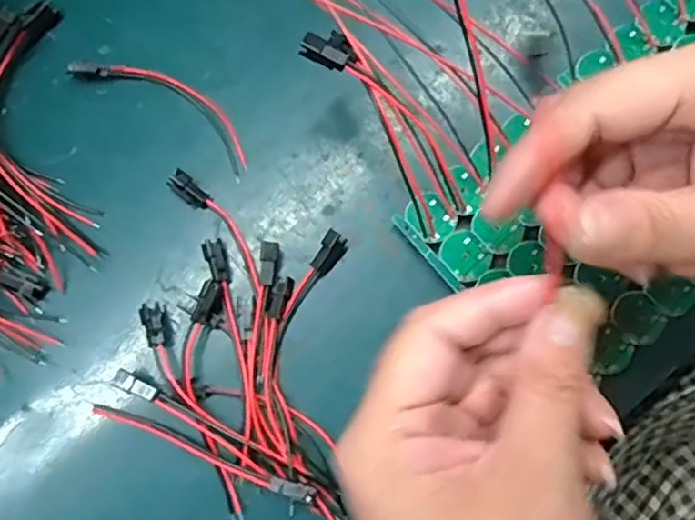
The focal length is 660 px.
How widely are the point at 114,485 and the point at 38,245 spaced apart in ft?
0.35

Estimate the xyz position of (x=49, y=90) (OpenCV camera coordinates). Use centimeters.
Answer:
(-13.9, -7.9, 30.7)

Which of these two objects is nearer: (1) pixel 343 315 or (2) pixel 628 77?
(2) pixel 628 77

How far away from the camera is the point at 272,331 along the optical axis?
28.0 cm

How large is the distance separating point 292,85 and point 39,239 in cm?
13.1

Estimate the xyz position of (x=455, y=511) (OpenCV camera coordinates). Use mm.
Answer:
(29, 67, 176)

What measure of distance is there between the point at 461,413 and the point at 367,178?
12.0cm

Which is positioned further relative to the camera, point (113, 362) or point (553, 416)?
point (113, 362)

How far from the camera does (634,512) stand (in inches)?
12.85

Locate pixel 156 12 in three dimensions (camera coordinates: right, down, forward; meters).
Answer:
(-0.091, -0.118, 0.312)

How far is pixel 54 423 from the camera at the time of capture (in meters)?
0.28

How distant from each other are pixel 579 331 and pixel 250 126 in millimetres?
178

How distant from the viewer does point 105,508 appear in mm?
271

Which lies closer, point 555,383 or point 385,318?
point 555,383

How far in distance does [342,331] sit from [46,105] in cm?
17.3

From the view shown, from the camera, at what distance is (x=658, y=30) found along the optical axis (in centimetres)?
29.6

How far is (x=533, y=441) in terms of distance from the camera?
18.0 cm

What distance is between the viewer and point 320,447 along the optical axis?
0.27 meters

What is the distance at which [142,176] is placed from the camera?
0.979 feet

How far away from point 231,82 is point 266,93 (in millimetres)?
17

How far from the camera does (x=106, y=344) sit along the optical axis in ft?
0.93
